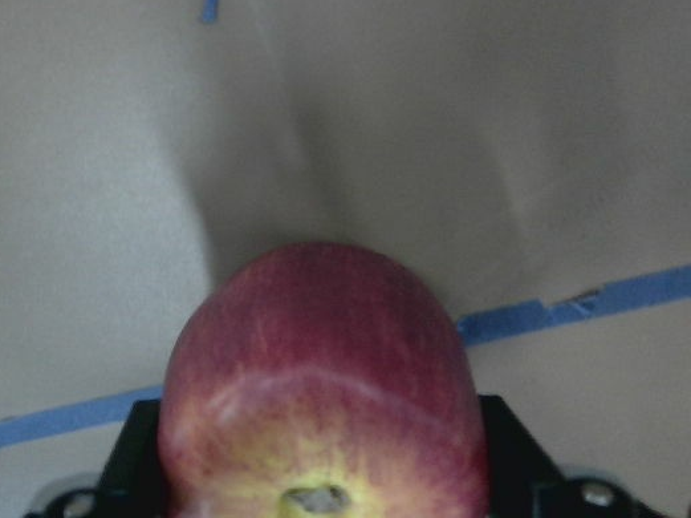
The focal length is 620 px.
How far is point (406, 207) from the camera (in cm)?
15.8
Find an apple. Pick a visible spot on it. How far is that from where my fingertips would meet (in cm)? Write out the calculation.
Where the fingertips would meet: pixel (314, 421), depth ≈ 16.0 cm
Apple: pixel (321, 397), depth ≈ 11.7 cm
Forward = object depth - fingertip depth = 11.7 - 16.0 = -4.3 cm
Right of the fingertips ≈ -0.2 cm
Down from the fingertips ≈ -2.0 cm
Total distance = √(forward² + right² + down²) = √((-4.3)² + (-0.2)² + (-2.0)²) = 4.7 cm
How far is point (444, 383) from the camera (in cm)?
12.3
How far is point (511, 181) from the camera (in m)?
0.153
